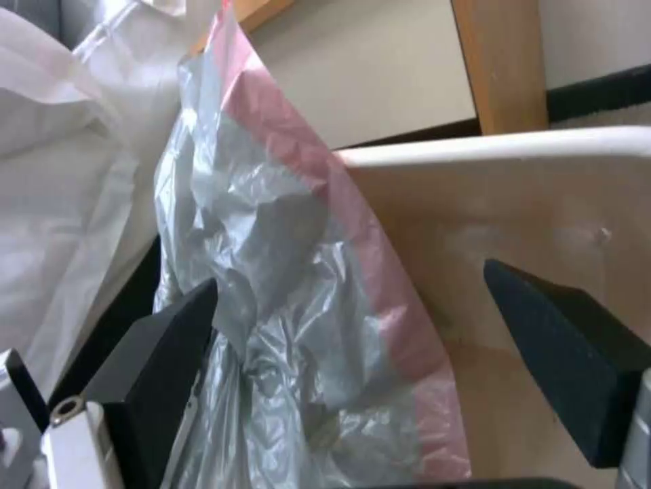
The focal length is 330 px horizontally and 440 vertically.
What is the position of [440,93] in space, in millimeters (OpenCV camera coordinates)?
(116, -118, 337)

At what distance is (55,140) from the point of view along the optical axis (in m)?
0.362

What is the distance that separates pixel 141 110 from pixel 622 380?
55.2cm

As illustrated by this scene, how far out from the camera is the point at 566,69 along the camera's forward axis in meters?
0.583

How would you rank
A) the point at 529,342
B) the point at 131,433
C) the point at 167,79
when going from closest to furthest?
1. the point at 131,433
2. the point at 529,342
3. the point at 167,79

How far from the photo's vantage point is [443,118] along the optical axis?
353mm

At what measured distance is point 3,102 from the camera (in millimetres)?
308

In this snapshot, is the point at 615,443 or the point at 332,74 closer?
the point at 615,443

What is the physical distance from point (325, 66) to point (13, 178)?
0.342 metres

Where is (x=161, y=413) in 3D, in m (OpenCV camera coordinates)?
(-0.043, 0.032, 0.084)

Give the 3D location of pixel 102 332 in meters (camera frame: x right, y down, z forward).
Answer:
(-0.282, 0.081, 0.410)

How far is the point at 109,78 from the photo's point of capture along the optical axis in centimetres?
46.2

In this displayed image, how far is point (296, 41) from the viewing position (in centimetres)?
36.7

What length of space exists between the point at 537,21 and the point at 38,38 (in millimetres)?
682

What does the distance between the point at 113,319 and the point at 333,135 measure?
0.338 metres

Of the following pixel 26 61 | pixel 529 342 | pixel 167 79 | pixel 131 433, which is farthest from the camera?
pixel 167 79

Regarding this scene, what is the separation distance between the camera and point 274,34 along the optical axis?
37.2cm

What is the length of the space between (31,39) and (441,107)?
0.421 meters

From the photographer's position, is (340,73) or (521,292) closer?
(521,292)

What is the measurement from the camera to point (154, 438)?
0.080m

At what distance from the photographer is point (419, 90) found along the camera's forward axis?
13.57 inches

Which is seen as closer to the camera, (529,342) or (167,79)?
(529,342)
